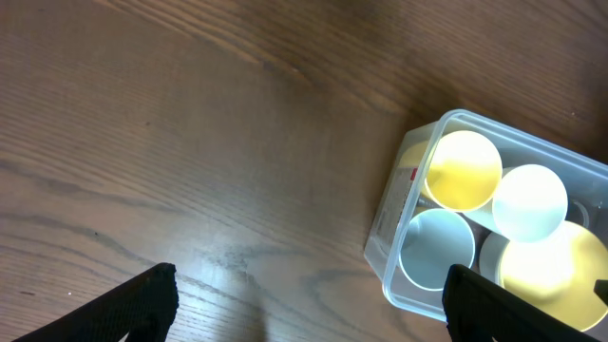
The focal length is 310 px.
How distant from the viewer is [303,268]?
1.179ft

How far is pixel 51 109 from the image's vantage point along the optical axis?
1.034ft

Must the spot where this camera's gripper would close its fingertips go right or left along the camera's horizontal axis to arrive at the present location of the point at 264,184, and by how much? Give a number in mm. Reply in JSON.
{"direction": "left", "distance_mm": 47}

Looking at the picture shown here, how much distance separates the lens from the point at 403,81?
1.201 ft

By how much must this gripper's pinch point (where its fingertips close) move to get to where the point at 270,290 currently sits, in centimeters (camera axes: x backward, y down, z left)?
(-26.0, 10.3, 4.1)

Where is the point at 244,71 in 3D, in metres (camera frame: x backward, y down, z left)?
(-0.341, -0.110, 0.069)

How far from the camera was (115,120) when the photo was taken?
1.064 feet

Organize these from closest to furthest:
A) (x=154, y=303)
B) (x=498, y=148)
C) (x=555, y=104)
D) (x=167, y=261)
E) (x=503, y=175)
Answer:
(x=154, y=303) < (x=503, y=175) < (x=498, y=148) < (x=167, y=261) < (x=555, y=104)

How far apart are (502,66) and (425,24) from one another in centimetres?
11.3

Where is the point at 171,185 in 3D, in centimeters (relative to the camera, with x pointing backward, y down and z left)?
(-33.5, 1.6, 14.7)

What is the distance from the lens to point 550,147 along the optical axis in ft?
0.945

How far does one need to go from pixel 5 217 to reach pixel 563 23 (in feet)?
2.248

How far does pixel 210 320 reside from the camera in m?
0.347

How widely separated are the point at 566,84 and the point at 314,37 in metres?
0.333

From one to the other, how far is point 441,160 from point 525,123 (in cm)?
16.8

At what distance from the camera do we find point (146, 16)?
32.4 centimetres

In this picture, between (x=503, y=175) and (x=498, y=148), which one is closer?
(x=503, y=175)

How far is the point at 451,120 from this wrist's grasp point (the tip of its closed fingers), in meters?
0.243

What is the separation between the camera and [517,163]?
1.070 feet

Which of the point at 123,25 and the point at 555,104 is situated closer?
the point at 123,25

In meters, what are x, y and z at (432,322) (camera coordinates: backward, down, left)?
(-0.385, 0.190, -0.158)

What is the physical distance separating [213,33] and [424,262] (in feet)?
1.078

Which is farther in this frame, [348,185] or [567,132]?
[567,132]

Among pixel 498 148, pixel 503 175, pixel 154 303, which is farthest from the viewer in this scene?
pixel 498 148

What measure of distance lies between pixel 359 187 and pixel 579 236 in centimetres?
23.8

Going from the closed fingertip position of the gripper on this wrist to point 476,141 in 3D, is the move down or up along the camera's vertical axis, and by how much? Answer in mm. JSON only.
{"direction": "up", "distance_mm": 62}

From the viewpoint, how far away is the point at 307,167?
0.355 meters
